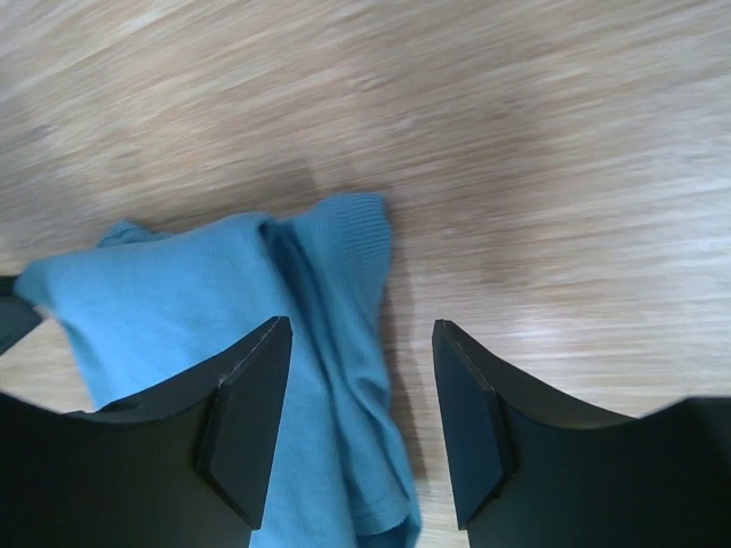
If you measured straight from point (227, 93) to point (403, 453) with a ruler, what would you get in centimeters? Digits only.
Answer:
16.5
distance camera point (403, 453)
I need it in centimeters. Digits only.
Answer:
18.9
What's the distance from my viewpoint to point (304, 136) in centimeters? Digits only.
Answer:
17.2
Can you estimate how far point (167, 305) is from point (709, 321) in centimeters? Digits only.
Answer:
19.1
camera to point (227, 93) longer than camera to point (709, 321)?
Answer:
yes
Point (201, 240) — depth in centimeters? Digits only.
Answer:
16.6
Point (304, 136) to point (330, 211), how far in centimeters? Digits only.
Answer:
3.4
